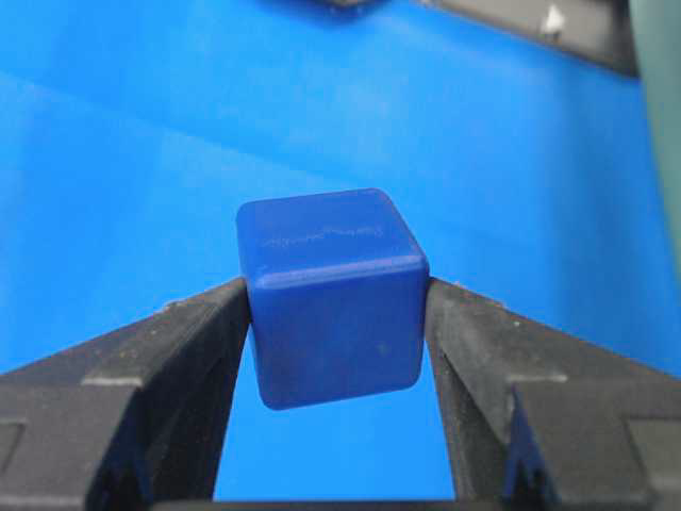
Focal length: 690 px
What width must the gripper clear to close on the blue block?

Approx. 3.6 centimeters

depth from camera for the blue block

Approx. 13.8 centimeters

